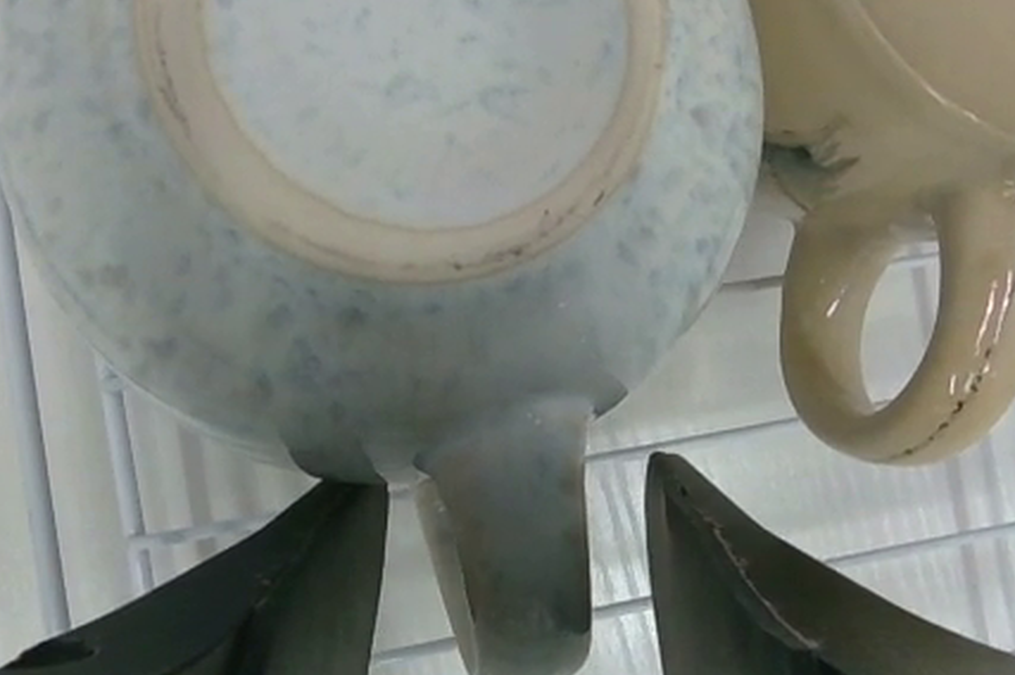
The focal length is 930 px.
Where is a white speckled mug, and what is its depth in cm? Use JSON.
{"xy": [376, 74], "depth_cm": 9.9}
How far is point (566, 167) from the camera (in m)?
0.10
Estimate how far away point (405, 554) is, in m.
0.20
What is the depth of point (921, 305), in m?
0.22
